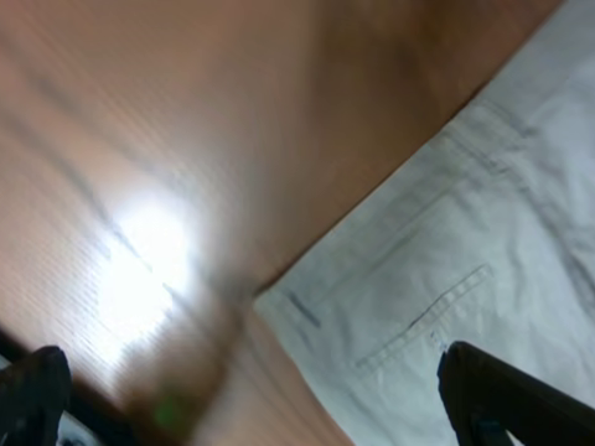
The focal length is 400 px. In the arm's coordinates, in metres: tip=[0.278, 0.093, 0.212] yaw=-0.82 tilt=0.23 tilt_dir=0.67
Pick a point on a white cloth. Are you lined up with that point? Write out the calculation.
White cloth: pixel (487, 254)
Going straight down, the gripper lands at: (248, 201)
Error right in the image ≈ 0.192 m
Error up in the image ≈ -0.041 m
Image right, in the arm's axes = (cos(yaw), sin(yaw)) = (cos(-0.82), sin(-0.82)) = (0.682, -0.731)
Image up, in the arm's axes = (-sin(yaw), cos(yaw)) = (0.731, 0.682)
Move = error right × image right + error up × image up = 0.192 × (0.682, -0.731) + (-0.041) × (0.731, 0.682) = (0.101, -0.168) m
Target = tip + move = (0.278, 0.093) + (0.101, -0.168) = (0.379, -0.075) m
Distance to move = √(0.101² + (-0.168)²) = 0.196 m
Lined up (within 0.02 m)? 0.196 ≥ 0.02, so no
